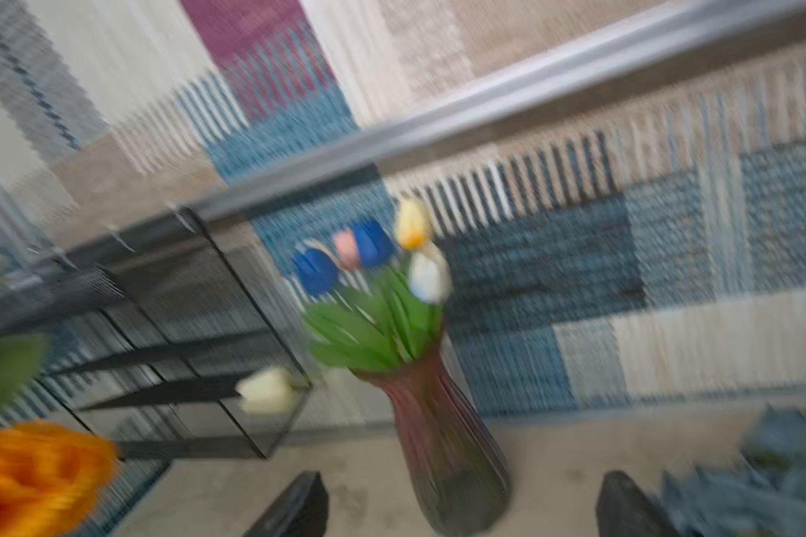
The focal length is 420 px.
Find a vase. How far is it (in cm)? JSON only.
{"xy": [449, 446], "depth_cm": 41.1}
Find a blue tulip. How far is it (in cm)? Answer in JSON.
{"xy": [375, 244], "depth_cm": 38.7}
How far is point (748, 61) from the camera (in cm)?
35.3
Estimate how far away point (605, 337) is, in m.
0.508
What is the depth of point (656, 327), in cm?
48.5
